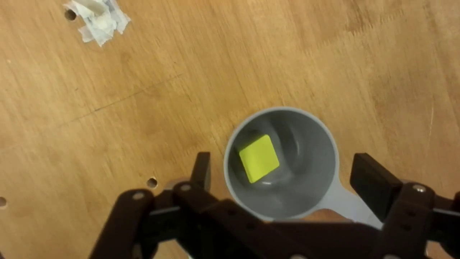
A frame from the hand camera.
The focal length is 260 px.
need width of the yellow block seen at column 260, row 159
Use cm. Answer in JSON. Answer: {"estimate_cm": 3.1}
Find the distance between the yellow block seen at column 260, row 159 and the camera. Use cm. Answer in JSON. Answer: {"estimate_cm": 22.8}
